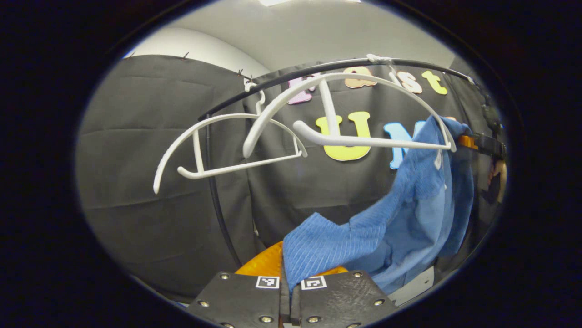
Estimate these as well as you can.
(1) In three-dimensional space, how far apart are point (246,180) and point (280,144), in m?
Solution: approx. 0.374 m
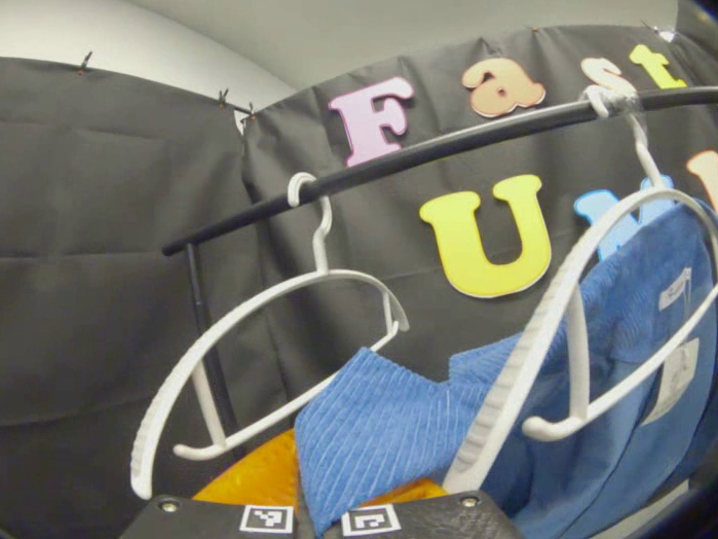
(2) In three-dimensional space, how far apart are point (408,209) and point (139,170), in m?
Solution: approx. 0.824 m
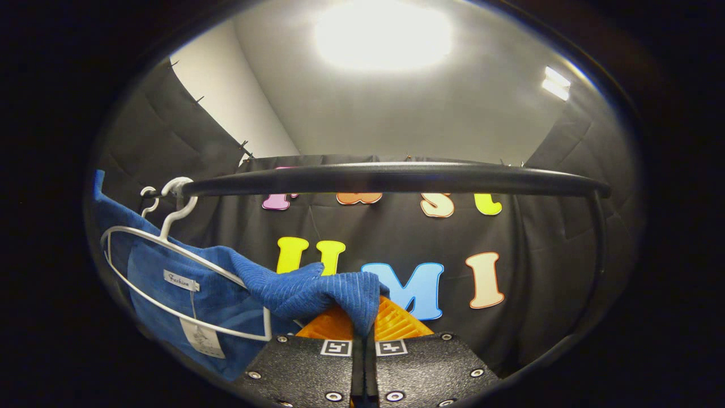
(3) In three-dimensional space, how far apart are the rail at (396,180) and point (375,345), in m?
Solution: approx. 0.097 m
